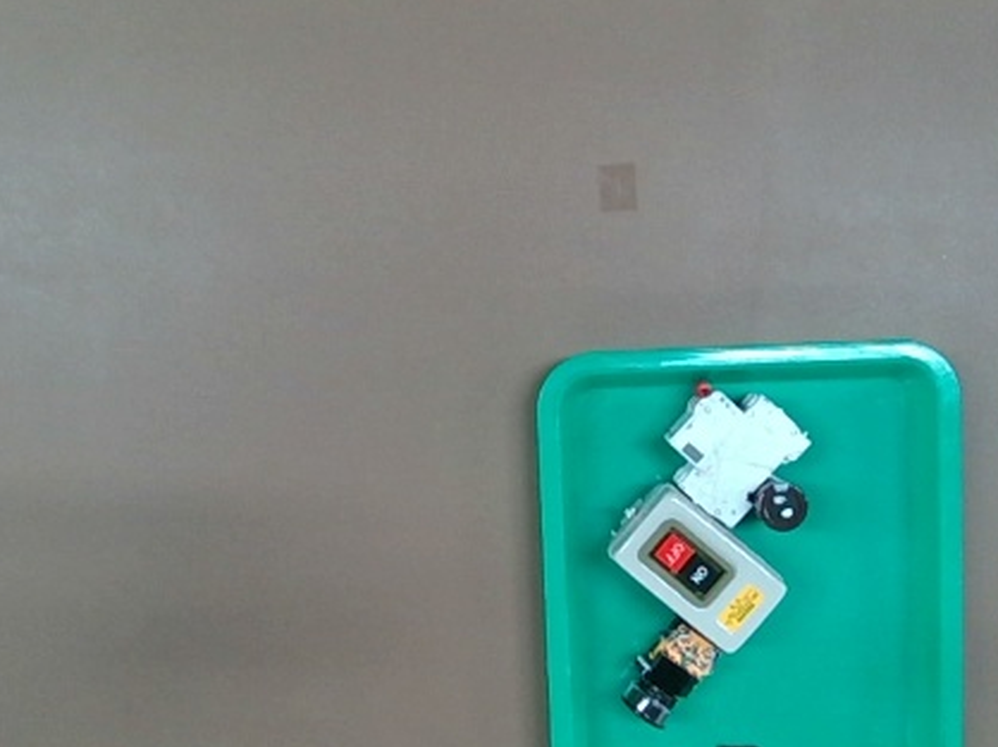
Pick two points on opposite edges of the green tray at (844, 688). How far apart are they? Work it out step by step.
Real size ≈ 26.4 cm
Edge pixels: (548, 608), (961, 594)
Size in pixels = √((961 − 548)² + (608 − 594)²) = 413 px
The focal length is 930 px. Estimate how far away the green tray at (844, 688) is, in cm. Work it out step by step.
Distance from the camera = focal length × real size / size in pixels = 930 × 26.4 / 413 = 59.4 cm
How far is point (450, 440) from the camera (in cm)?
60.5
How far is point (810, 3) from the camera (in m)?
0.58
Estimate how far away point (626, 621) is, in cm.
60.5
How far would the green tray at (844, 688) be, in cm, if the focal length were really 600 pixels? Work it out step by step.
Distance from the camera = focal length × real size / size in pixels = 600 × 26.4 / 413 = 38.4 cm
